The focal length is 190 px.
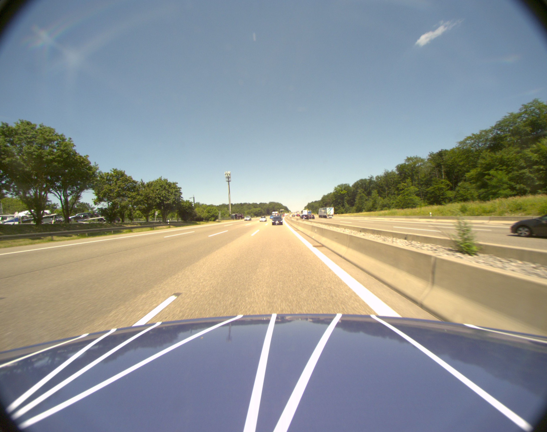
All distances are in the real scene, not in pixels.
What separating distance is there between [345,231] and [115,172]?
3879cm

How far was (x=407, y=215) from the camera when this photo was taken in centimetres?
4165

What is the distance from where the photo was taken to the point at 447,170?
75243 mm

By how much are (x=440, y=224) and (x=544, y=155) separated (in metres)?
25.1

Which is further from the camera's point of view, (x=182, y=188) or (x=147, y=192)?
(x=182, y=188)

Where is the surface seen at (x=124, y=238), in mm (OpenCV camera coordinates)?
(-12890, 1759, 16521)

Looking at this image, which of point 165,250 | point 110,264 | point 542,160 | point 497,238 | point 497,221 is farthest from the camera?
point 542,160

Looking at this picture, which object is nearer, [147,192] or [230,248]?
[230,248]

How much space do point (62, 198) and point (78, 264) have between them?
27.4 m

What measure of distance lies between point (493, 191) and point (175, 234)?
50033 mm

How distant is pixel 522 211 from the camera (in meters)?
22.1

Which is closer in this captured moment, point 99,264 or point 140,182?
point 99,264

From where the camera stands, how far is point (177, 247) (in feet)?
36.1

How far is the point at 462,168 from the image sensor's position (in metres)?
69.1

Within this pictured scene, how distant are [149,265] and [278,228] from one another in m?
18.5

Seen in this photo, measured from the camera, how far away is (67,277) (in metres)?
5.70

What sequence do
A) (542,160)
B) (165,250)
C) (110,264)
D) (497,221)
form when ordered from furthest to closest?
(542,160) > (497,221) > (165,250) > (110,264)

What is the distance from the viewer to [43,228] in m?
20.6

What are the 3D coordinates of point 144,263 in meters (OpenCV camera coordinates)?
(-4.87, 1.71, 7.17)

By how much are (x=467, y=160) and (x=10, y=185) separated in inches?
4116

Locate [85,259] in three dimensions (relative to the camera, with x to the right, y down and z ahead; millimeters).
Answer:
(-8063, 1765, 8172)

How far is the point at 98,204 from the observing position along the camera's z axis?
1284 inches

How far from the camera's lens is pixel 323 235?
32.7 feet
